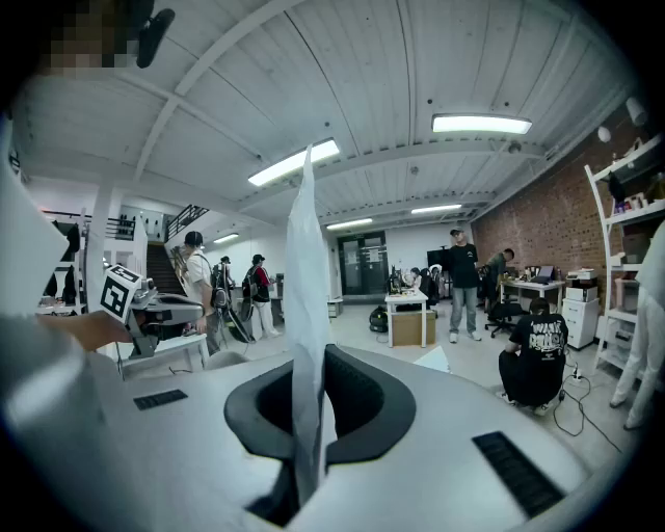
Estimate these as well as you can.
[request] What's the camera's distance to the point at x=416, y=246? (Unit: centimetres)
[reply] 457.2
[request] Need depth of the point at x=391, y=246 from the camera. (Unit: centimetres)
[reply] 481.5
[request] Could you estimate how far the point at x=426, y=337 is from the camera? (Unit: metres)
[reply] 2.009
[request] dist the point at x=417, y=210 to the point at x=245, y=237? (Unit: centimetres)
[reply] 459.0
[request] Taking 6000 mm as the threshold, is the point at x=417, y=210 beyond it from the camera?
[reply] no
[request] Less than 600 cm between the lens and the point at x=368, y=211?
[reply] yes
